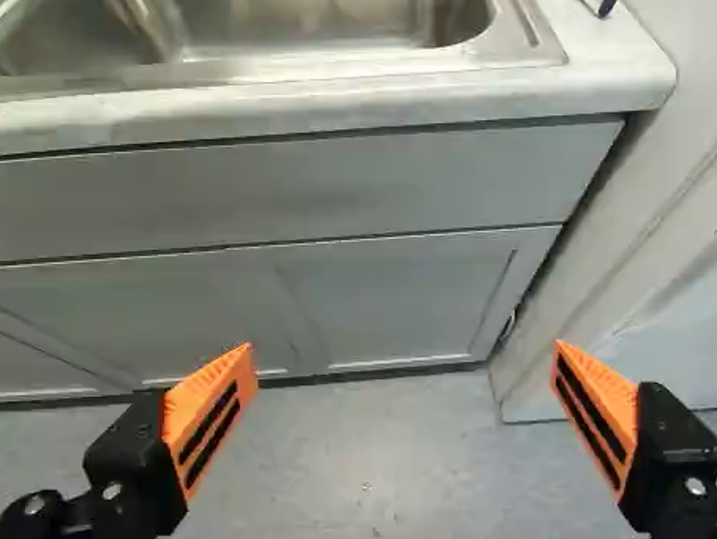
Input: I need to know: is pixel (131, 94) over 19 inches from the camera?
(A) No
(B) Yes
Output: (A)
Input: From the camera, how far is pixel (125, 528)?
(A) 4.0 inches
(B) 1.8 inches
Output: (A)
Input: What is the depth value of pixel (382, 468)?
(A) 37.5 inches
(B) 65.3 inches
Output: (A)
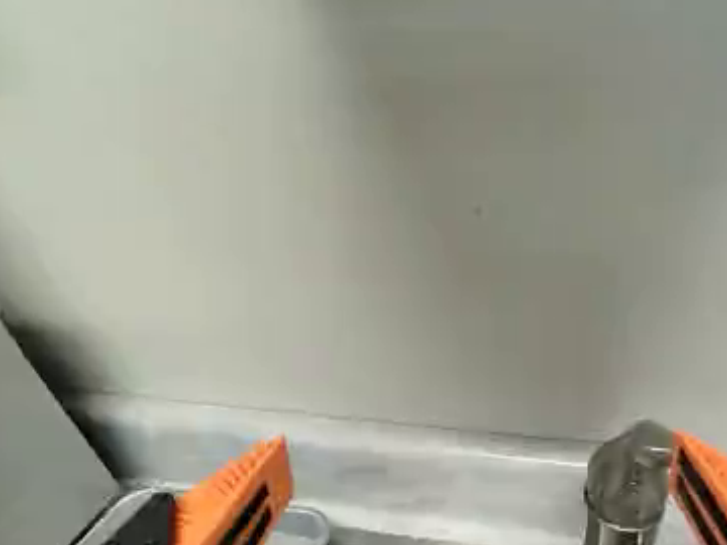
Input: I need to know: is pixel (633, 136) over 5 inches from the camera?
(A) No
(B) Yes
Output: (B)
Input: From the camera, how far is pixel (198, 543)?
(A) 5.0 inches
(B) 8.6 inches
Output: (A)
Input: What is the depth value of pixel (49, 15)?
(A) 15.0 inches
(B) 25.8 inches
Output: (A)
